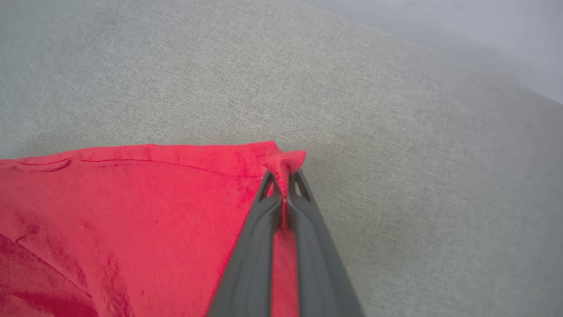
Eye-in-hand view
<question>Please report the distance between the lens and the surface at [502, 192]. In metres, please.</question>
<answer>About 0.213 m.</answer>
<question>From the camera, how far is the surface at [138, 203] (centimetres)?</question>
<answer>About 19.9 cm from the camera.</answer>
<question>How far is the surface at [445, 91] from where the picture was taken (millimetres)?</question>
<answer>It's 241 mm away.</answer>
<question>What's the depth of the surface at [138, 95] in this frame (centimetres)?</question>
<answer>Roughly 23.8 cm from the viewpoint.</answer>
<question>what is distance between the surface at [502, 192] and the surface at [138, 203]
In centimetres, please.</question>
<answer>The distance is about 36.3 cm.</answer>
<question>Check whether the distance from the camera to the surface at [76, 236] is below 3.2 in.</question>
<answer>no</answer>
